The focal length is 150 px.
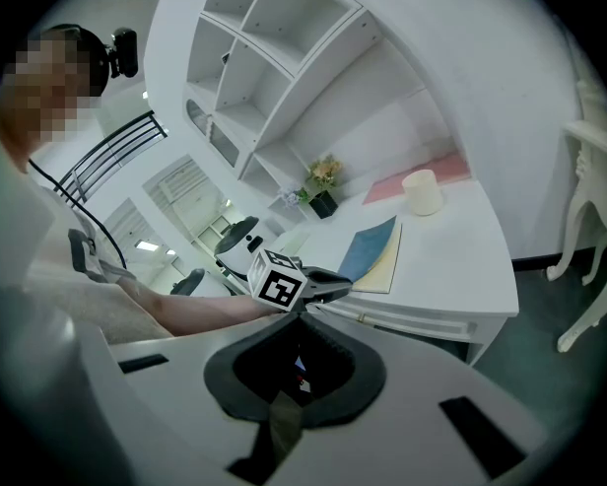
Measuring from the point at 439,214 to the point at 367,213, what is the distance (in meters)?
0.258

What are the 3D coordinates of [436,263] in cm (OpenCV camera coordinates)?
(24.5, 3.8, 22.4)

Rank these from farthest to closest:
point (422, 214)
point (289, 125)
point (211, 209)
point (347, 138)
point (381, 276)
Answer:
1. point (211, 209)
2. point (289, 125)
3. point (347, 138)
4. point (422, 214)
5. point (381, 276)

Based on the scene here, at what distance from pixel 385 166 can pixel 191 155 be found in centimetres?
235.0

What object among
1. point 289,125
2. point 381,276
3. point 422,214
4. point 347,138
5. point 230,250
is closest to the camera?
point 381,276

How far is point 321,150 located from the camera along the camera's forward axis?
71.4 cm

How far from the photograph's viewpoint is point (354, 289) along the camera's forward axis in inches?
12.57

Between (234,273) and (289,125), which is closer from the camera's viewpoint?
(289,125)

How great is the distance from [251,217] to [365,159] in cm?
111.6

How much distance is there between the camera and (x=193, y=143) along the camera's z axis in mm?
1380

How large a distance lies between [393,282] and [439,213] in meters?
0.217

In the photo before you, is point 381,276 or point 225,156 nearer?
point 381,276

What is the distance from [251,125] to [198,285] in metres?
1.150

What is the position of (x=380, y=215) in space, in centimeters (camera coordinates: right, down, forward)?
(25.2, -9.0, 45.3)

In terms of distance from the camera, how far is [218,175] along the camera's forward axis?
1.587 meters

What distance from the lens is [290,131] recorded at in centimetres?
72.4

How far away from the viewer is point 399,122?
1.406 ft

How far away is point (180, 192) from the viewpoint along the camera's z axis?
2500 millimetres

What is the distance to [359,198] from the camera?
0.702 m

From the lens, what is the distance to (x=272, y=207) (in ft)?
3.175

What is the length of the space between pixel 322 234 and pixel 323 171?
1.031ft

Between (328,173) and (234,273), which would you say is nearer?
(328,173)

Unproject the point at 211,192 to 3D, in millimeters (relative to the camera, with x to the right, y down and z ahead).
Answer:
(-2536, -1387, 3621)
